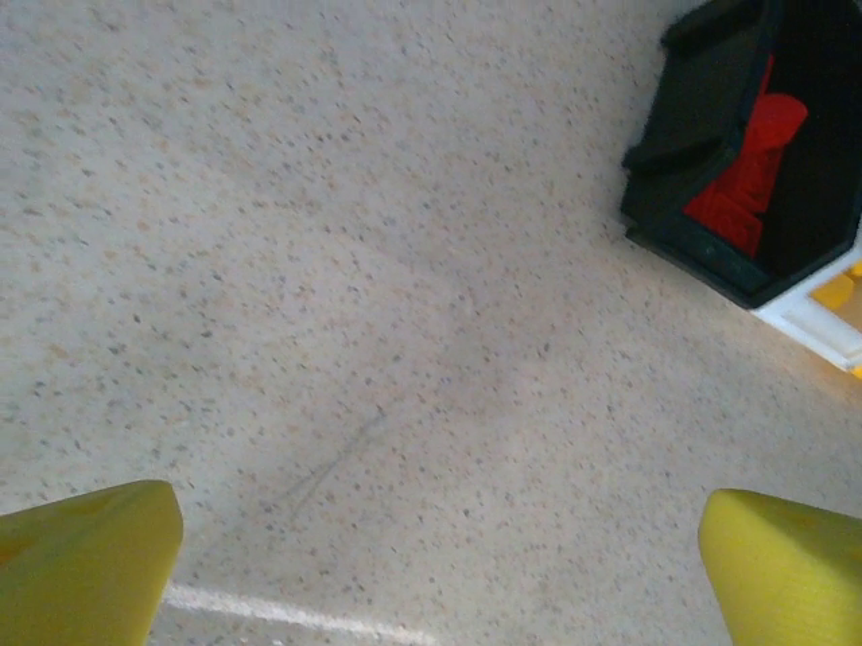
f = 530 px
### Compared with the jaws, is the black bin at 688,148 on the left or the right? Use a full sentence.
The lateral correction needed for the black bin at 688,148 is to the right.

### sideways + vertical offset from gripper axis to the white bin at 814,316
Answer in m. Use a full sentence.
The alignment correction needed for the white bin at 814,316 in the gripper's frame is 0.252 m right and 0.082 m down.

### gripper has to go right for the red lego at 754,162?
yes

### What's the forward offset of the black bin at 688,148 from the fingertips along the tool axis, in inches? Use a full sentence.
The along-axis distance from the fingertips to the black bin at 688,148 works out to 9.1 in.

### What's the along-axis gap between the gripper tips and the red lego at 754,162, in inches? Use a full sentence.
In the gripper's forward direction, the gap from the tips to the red lego at 754,162 measures 11.6 in.

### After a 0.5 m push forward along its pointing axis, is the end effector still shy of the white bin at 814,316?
no

